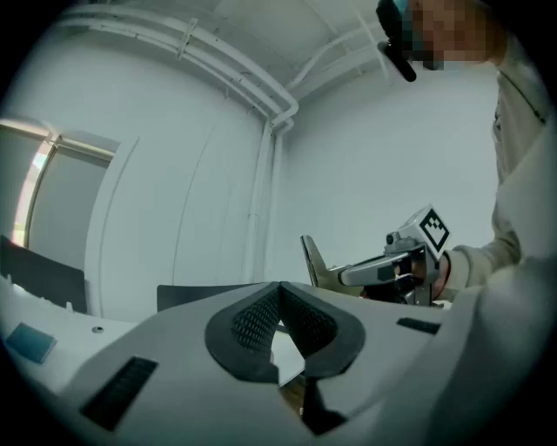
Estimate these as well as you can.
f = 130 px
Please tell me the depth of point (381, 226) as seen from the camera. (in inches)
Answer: 31.6
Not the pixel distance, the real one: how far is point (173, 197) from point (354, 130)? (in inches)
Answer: 67.9
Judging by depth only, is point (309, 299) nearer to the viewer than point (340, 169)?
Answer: Yep.
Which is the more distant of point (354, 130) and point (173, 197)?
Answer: point (354, 130)
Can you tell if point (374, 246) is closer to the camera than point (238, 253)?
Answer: Yep.
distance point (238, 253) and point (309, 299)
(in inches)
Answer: 40.1
